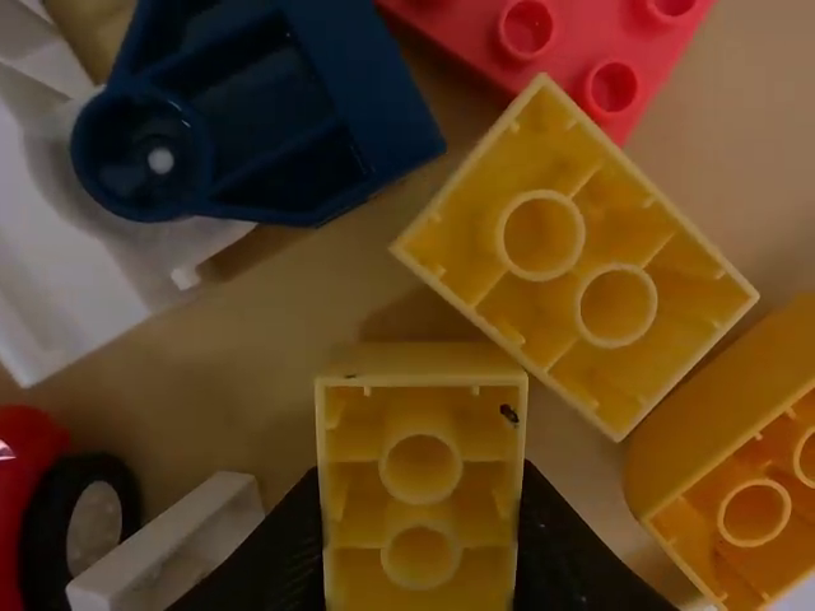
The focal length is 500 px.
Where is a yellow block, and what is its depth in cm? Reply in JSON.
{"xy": [422, 432], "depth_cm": 7.2}
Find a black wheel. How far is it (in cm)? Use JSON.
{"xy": [79, 511], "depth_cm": 8.1}
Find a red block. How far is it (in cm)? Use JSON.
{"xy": [560, 51], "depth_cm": 7.7}
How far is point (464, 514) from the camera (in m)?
0.08
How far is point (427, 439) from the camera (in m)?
0.08
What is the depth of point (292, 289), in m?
0.09
